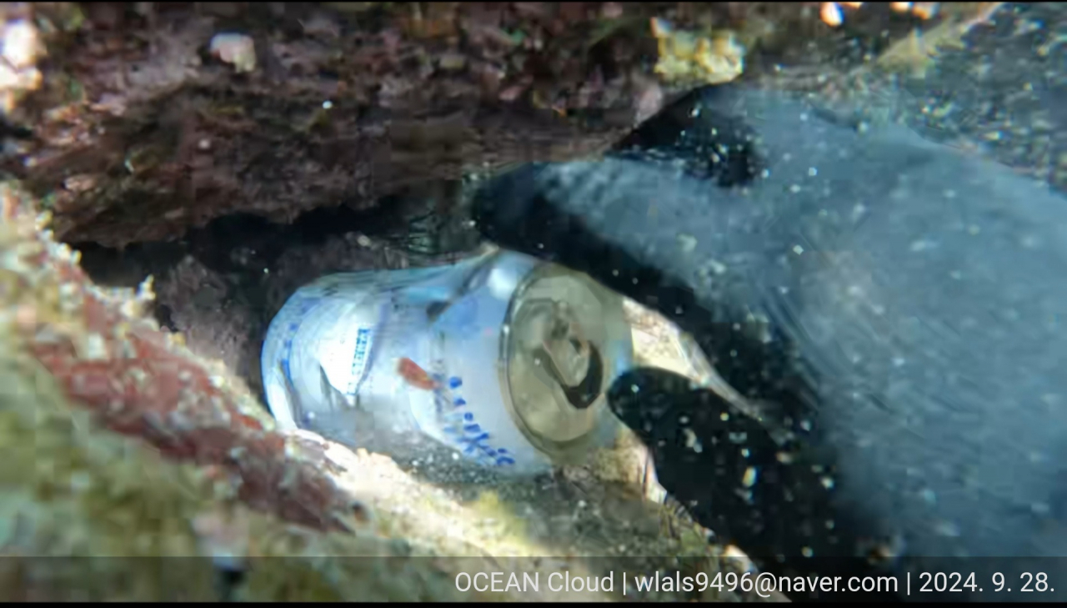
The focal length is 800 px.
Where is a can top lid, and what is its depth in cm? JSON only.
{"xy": [563, 358], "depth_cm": 22.8}
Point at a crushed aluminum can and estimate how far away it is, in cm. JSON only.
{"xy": [453, 362], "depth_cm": 21.2}
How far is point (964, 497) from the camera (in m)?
0.181
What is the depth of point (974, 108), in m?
0.312
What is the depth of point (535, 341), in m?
0.220
